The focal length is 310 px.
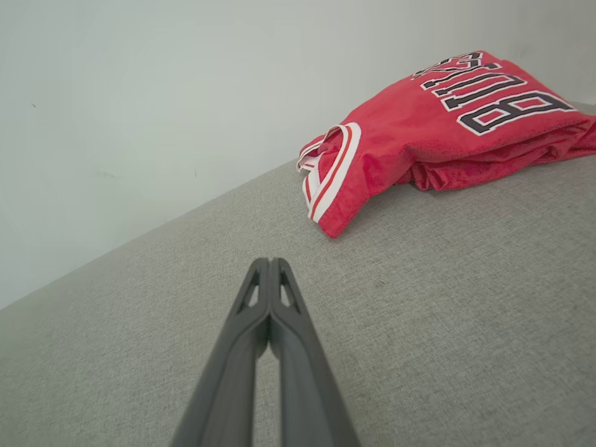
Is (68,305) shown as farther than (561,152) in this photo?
Yes

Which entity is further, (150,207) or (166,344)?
(150,207)

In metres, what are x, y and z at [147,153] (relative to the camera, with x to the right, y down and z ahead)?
(-0.289, -0.134, 0.559)

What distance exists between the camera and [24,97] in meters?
0.466

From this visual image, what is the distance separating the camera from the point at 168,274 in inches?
11.56

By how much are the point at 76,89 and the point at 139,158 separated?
0.152 meters

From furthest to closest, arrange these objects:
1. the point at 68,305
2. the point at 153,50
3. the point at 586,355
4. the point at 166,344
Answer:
1. the point at 153,50
2. the point at 68,305
3. the point at 166,344
4. the point at 586,355

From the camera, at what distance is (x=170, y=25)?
0.473 meters

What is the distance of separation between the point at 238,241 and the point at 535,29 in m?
0.746

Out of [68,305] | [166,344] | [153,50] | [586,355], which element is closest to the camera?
[586,355]

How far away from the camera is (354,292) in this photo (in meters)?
0.205

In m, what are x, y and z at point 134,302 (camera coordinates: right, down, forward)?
(-0.157, 0.076, 0.278)

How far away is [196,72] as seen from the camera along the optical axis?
0.515 meters

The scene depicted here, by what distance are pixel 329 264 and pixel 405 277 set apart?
0.054 meters

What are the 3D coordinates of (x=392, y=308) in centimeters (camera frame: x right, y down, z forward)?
(5.7, 5.2, 18.8)

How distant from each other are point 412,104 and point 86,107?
1.755 ft

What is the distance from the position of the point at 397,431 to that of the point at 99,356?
235mm

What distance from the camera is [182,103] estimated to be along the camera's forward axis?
0.532 metres

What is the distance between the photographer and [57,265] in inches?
24.90

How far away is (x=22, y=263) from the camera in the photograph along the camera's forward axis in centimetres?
61.8

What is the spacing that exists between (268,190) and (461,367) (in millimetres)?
261

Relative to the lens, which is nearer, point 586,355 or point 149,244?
point 586,355

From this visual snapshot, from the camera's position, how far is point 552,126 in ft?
0.684
